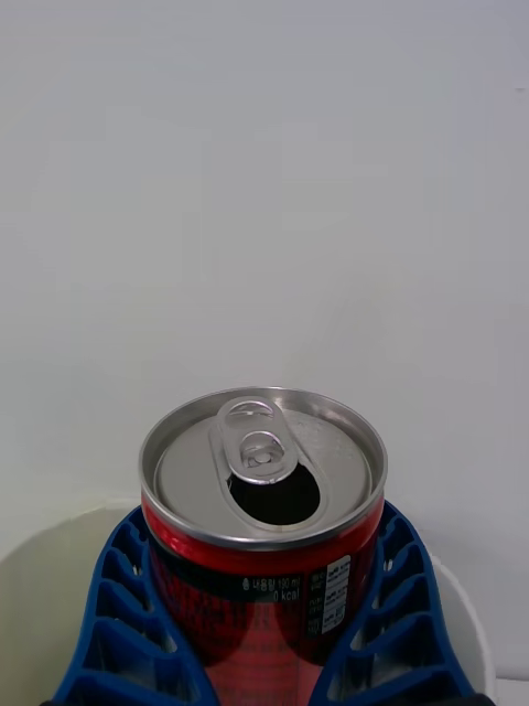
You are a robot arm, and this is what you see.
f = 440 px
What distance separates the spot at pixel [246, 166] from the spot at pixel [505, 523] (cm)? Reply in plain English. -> It comes to 35.3 centimeters.
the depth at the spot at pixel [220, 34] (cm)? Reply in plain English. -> 24.0 centimeters from the camera.
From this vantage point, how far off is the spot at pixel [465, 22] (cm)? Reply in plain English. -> The camera is 21.8 centimeters from the spot at pixel [465, 22].
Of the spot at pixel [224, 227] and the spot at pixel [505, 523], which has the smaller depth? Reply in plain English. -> The spot at pixel [224, 227] sits closer.
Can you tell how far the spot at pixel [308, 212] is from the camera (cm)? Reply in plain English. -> 27.5 centimeters from the camera.
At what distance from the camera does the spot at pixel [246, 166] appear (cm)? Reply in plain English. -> That's 26.9 centimeters.
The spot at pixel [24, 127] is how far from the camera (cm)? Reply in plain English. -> Looks like 28.2 centimeters.
